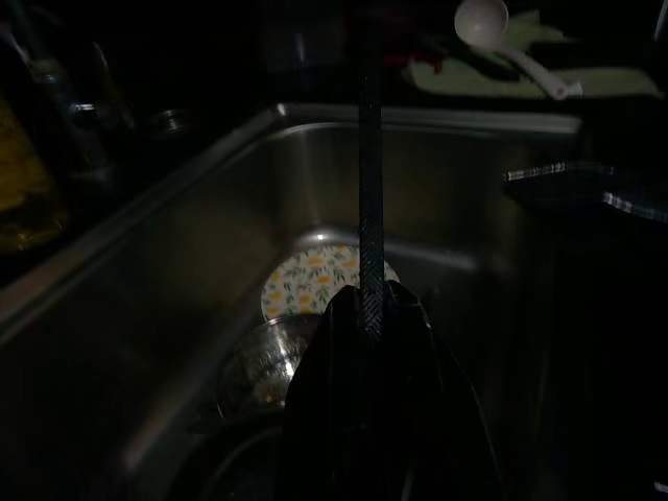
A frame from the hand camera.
1. What's the range from the camera to the floral plate seen at (314, 282)?
22.4 in
2. Which one's further back, point (498, 271) or the thin black rod seen at (370, 188)?
point (498, 271)
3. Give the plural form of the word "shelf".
The plural of "shelf" is "shelves".
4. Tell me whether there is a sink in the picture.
Yes, a metal sink is in view.
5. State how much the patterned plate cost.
Can't tell from the photo.
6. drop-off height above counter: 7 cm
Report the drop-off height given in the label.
The drop-off height is 7 cm above the counter.
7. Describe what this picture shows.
A dimly lit metal sink holds a patterned plate and a clear bowl, with a dark gripper in front and a pale spoon-like utensil on the counter behind.
